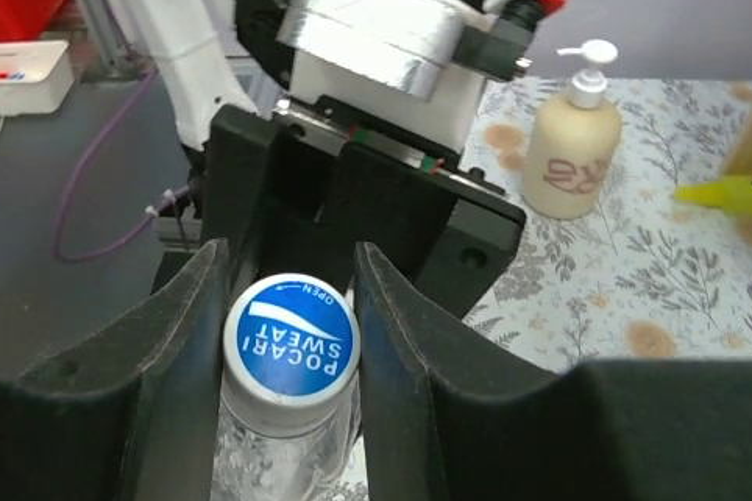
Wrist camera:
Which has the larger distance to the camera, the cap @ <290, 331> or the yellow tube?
the yellow tube
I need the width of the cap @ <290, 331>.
roughly 0.026 m
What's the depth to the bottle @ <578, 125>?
roughly 0.557 m
